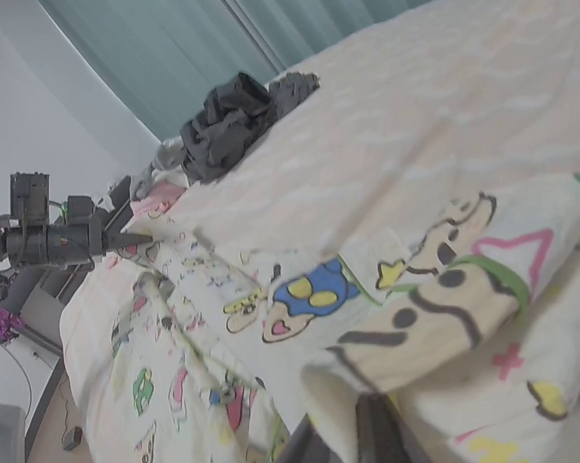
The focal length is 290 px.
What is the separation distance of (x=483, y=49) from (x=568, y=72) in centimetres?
15.2

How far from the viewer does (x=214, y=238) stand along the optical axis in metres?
0.41

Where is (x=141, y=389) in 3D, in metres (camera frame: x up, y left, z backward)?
(-0.144, 0.143, -0.242)

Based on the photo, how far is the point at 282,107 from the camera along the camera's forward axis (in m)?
0.66

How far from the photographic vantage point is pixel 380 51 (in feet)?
1.96

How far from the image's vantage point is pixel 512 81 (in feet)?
0.69

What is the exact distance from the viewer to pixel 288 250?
0.26m

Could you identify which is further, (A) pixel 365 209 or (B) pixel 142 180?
(B) pixel 142 180

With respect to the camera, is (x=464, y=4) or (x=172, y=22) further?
(x=172, y=22)

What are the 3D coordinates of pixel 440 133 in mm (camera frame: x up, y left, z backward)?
(87, -128, -223)

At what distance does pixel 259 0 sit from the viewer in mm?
1318

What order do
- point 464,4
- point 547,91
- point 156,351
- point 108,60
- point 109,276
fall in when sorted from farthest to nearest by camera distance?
point 108,60
point 109,276
point 464,4
point 156,351
point 547,91

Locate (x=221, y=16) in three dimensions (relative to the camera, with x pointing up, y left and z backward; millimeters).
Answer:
(1222, 437, -1451)

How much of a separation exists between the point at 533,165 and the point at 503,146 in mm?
29

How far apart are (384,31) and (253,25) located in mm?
988

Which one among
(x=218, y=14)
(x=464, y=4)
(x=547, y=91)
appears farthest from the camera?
(x=218, y=14)

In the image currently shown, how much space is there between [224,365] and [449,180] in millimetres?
214

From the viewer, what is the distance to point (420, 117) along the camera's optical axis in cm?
26.6

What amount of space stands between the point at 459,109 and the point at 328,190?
0.490ft

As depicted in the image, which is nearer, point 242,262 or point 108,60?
point 242,262

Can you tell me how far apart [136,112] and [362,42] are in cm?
232.8

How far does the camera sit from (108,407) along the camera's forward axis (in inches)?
12.01

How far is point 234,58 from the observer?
5.395ft
